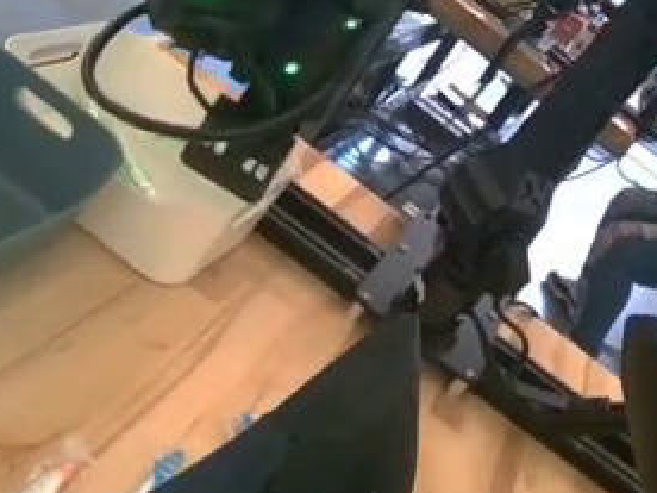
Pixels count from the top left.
How far is the surface at <10, 489> from me, looking through this camera?
41.6 cm
How far is the surface at <170, 332> from me, looking through this camera?
54.7 cm
How far into the scene is the surface at <451, 17>, counting from the camera?
180.1 cm
